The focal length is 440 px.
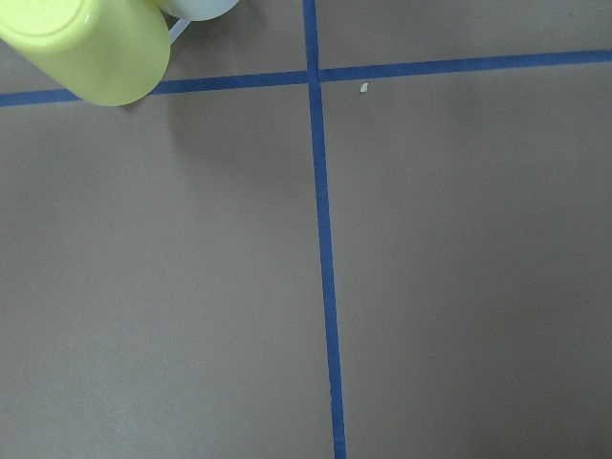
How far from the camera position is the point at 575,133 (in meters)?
0.36

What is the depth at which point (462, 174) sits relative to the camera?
0.36 meters

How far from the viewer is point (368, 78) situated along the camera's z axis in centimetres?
35.2

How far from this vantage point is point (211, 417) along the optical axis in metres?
0.38

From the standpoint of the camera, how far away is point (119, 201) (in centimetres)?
35.9

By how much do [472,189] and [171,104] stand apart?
251 mm

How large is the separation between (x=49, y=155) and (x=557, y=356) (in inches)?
17.64

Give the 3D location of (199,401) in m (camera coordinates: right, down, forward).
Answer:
(-0.090, 0.142, 0.374)

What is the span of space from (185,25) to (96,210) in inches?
6.39

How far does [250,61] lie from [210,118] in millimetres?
54

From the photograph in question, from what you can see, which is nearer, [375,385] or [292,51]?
[292,51]

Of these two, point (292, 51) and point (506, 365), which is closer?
point (292, 51)

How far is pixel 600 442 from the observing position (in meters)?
0.38

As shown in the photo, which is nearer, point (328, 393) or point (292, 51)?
point (292, 51)

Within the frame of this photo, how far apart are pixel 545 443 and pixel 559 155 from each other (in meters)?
0.24

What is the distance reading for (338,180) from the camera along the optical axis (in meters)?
0.36

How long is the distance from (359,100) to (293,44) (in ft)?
0.22

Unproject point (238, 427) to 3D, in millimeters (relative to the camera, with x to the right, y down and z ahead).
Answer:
(-57, 165, 376)

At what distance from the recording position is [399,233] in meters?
0.36

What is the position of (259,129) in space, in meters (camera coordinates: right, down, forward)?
(-0.037, -0.082, 0.355)

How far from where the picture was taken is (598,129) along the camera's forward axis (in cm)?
35.6
